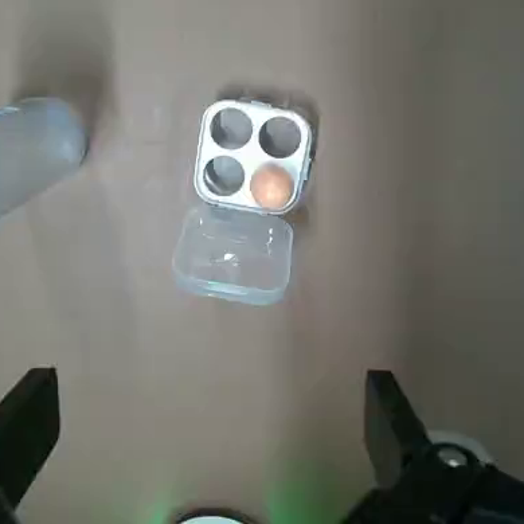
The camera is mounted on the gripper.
### The egg carton seen at (245, 135) is the target. How far do I shift sideways and vertically to align in m? No need to be exact.
right 0.00 and up 0.08

### What translation, sideways and vertical only, points the jaws at the brown egg seen at (272, 184) in m? No need to be exact.
right 0.03 and up 0.03

### Along the tool's pointing axis, how far past the tip is the egg carton seen at (245, 135) in m? No need to be exact. Digits only.
0.37

